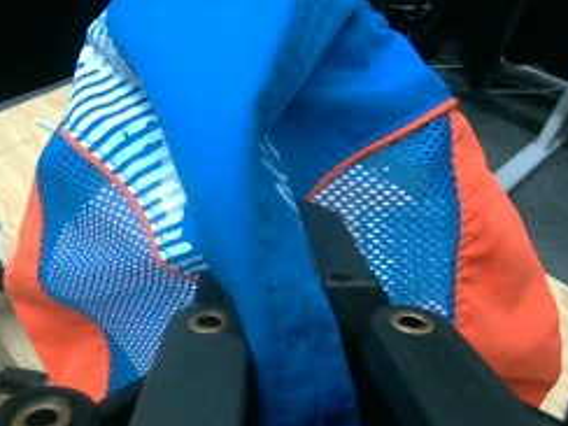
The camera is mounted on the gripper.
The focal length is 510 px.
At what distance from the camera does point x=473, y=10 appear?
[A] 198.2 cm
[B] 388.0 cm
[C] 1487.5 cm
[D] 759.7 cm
A

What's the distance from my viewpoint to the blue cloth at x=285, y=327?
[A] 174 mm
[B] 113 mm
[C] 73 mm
C

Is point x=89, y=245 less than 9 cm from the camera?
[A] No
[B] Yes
A

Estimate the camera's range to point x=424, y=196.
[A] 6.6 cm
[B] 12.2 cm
B

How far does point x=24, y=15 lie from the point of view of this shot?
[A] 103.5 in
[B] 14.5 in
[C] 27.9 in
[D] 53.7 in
D

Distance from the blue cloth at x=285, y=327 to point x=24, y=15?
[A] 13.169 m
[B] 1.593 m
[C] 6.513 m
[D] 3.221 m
B

